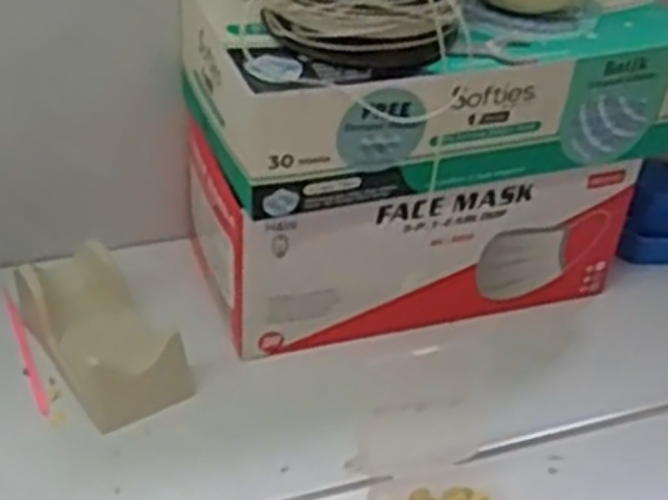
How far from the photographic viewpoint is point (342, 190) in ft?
1.436

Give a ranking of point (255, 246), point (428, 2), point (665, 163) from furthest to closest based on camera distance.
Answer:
point (665, 163) > point (255, 246) > point (428, 2)

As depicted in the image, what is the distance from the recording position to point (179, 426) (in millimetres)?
454

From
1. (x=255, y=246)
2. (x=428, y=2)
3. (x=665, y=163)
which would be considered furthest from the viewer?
(x=665, y=163)

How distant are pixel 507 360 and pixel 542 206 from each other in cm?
7.4

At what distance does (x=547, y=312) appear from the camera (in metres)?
0.521

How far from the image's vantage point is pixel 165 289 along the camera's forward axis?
52.3cm

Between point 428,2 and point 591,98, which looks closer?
point 428,2

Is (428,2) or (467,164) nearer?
(428,2)

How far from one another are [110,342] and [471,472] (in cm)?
18.1

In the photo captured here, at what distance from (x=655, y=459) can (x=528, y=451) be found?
0.057 meters

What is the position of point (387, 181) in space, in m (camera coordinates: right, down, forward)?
(0.023, -0.029, 0.442)

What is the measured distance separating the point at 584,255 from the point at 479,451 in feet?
0.423

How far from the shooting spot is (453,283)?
1.643ft

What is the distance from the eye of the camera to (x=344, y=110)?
409mm

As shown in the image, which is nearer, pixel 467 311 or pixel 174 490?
pixel 174 490

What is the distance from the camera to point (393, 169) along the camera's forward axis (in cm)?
43.9

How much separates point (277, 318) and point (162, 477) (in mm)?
92

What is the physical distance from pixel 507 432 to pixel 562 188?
11.7 cm

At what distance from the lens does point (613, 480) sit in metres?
0.445

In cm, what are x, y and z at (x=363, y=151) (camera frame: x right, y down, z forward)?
(1.2, -4.0, 42.8)

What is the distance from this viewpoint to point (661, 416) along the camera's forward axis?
1.550ft

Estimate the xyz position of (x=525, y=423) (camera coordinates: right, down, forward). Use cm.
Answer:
(8.6, 7.8, 46.1)
